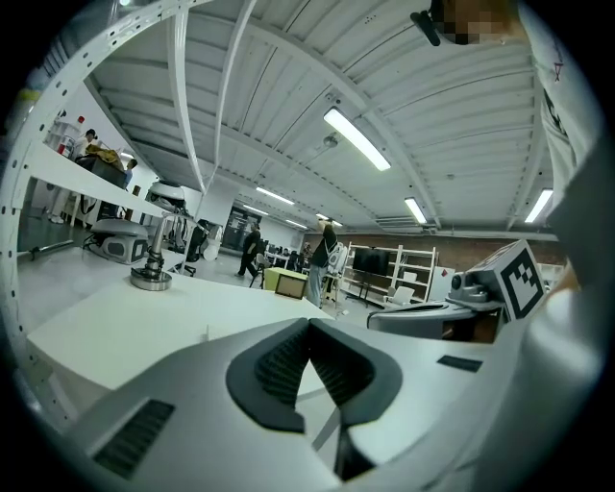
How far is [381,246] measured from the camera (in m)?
4.537

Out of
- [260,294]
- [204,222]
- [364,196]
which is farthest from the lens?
[364,196]

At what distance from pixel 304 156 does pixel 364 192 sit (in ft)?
5.616

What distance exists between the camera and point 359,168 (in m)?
2.547

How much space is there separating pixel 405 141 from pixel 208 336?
270.6 cm

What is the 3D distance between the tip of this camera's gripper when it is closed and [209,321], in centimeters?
36.2

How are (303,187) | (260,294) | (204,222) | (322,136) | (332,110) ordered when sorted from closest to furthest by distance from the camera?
1. (260,294)
2. (332,110)
3. (322,136)
4. (204,222)
5. (303,187)

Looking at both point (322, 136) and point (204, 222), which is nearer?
point (322, 136)

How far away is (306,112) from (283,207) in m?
3.271

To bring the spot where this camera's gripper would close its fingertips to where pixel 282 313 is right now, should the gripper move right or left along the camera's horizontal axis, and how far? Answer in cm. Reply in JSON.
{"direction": "left", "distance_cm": 9.9}

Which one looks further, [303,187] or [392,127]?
[303,187]

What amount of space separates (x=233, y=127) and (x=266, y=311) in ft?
10.244

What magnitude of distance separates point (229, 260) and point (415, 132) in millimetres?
5535

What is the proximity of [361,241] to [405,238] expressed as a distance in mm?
1466

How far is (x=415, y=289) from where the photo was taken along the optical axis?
11.275 feet

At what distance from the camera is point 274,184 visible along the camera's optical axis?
13.686ft

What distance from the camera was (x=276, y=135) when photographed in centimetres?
219.2

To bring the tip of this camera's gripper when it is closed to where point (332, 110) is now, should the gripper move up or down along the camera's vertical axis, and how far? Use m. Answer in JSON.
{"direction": "up", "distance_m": 1.465}

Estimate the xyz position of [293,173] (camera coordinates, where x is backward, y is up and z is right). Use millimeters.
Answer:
(-3356, 1743, -314)

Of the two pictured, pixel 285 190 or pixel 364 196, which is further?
pixel 285 190

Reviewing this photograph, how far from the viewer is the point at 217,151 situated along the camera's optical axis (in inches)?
51.24

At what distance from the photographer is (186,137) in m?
0.514

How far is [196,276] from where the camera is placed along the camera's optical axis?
8.183 feet

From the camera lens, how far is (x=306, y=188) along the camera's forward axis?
155.51 inches

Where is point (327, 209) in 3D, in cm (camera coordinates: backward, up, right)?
(-495.9, 119.4, 72.9)

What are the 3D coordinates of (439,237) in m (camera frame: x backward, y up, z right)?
(-3.487, 0.187, 4.046)

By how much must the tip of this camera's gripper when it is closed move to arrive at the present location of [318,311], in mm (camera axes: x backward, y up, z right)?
(-520, -260, 48)
